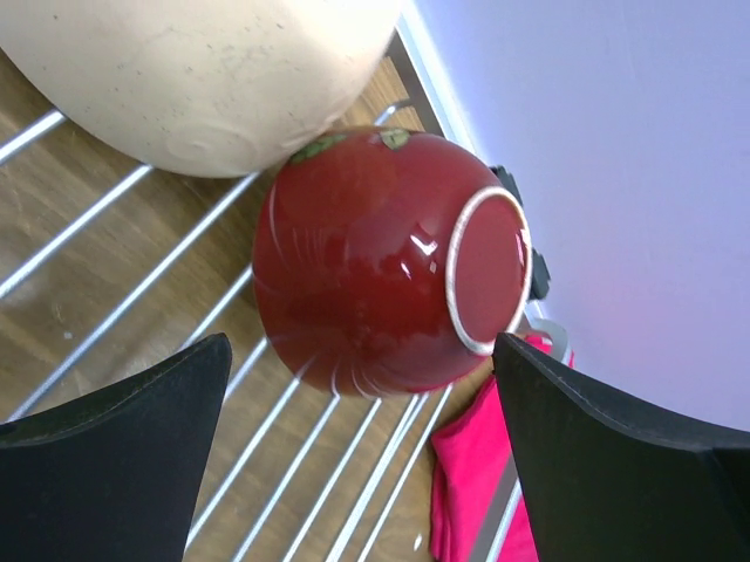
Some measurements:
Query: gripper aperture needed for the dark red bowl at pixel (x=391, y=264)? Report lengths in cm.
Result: 10.4
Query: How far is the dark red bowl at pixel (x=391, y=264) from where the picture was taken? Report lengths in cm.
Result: 14.3
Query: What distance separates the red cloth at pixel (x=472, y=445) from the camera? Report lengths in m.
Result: 0.329
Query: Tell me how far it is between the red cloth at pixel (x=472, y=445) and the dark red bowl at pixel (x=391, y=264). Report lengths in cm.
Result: 23.1
